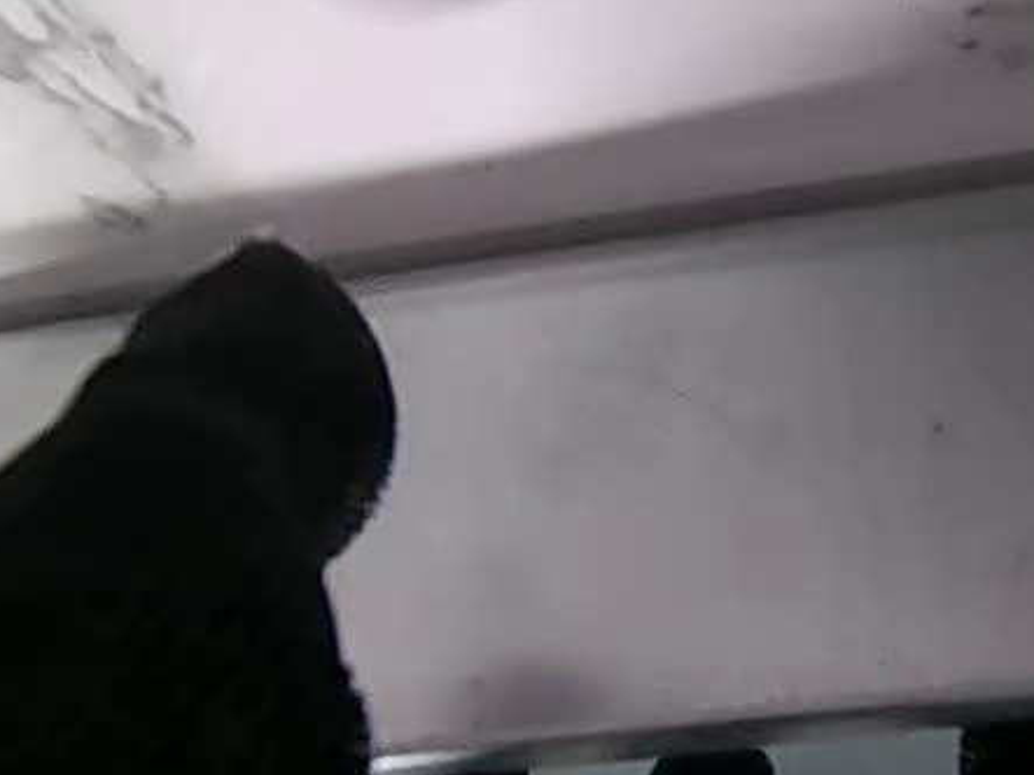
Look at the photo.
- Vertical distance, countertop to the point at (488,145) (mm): 0
